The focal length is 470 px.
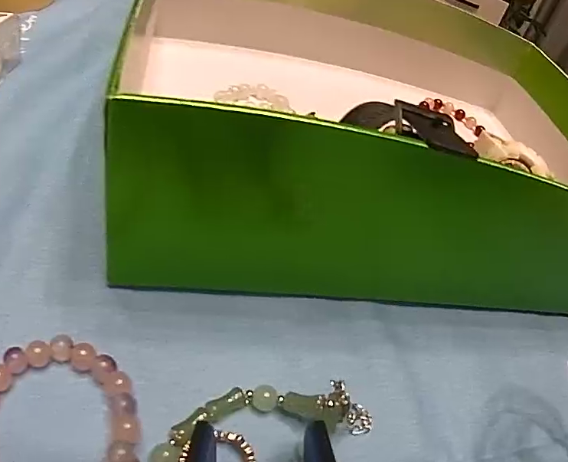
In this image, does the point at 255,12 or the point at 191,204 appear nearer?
the point at 191,204

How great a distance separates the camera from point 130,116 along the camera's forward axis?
4.13 inches

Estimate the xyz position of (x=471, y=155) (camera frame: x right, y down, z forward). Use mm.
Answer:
(53, -23, 127)

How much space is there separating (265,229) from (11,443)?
9.7 centimetres

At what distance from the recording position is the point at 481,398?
162 millimetres

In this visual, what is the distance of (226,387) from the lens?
13.7cm

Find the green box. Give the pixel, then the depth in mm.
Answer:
[378,227], 145 mm

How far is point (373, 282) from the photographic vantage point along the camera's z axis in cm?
16.7

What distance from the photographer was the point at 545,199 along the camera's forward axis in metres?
0.143

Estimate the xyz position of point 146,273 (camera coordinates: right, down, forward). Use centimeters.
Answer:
(-4.4, 1.3, 14.7)

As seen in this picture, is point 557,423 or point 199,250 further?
point 557,423

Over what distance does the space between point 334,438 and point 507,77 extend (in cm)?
32.0

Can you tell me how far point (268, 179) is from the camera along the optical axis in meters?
0.126

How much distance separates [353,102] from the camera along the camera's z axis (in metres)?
0.287

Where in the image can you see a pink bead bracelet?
(49, 433)

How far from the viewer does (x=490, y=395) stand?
16.3 centimetres

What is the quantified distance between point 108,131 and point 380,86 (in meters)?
0.250

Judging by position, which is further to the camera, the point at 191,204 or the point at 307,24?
the point at 307,24

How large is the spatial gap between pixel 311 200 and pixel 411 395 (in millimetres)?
78
